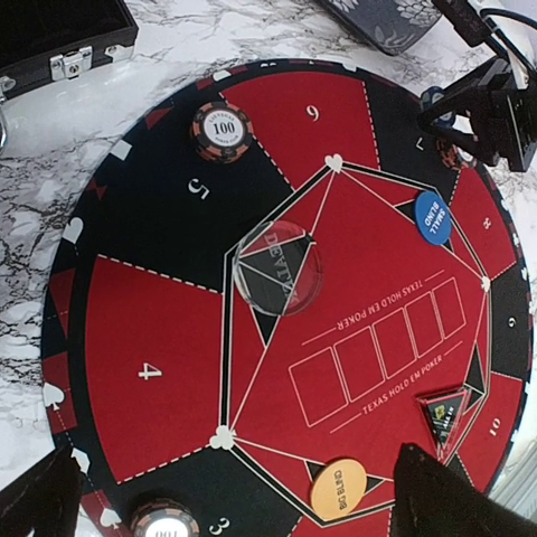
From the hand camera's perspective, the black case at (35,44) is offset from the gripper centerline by 0.14 m up.
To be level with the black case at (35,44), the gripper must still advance 0.15 m.
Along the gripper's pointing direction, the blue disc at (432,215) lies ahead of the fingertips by 0.23 m.
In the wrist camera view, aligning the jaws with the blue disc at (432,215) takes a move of 0.17 m right and 0.01 m up.
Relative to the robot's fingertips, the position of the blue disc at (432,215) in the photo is higher.
